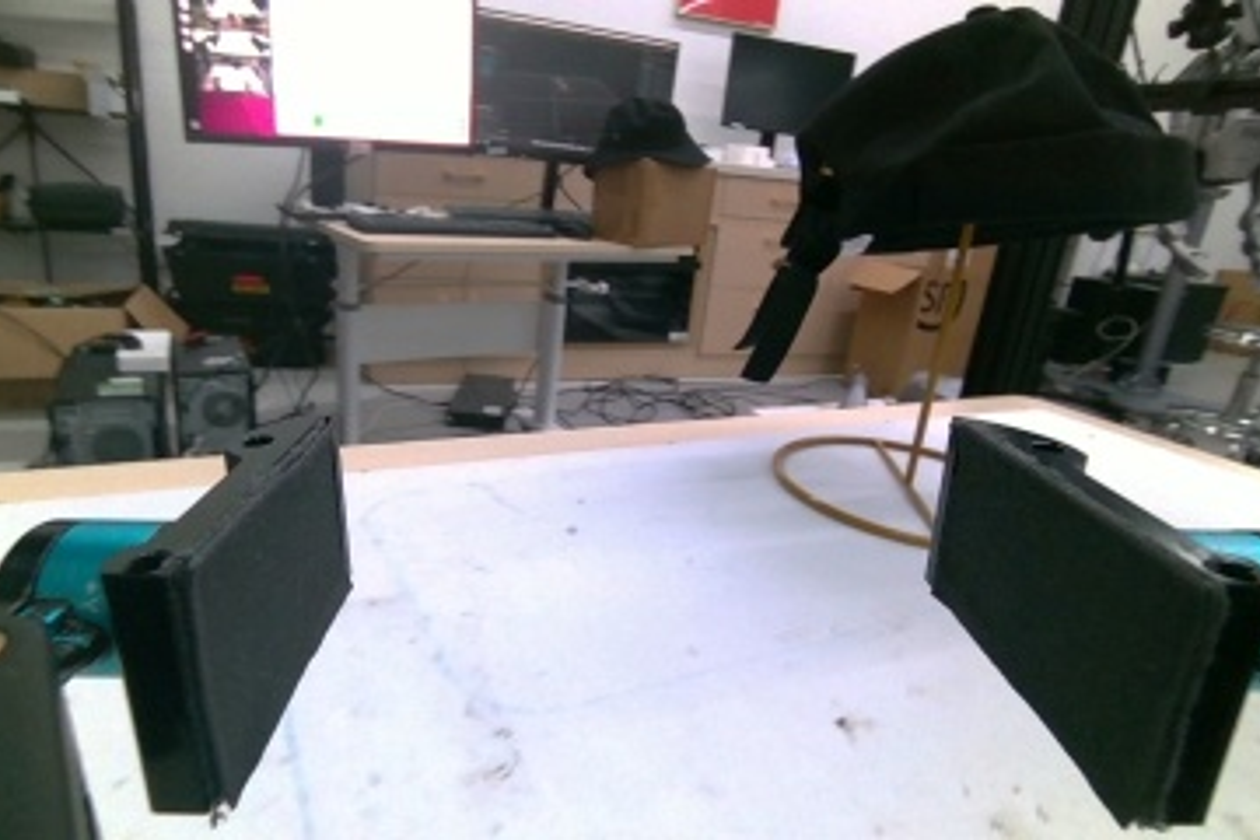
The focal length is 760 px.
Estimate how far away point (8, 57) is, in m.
2.351
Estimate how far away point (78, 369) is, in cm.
138.5
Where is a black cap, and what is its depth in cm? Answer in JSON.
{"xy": [642, 131], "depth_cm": 162.8}
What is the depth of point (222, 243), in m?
2.496
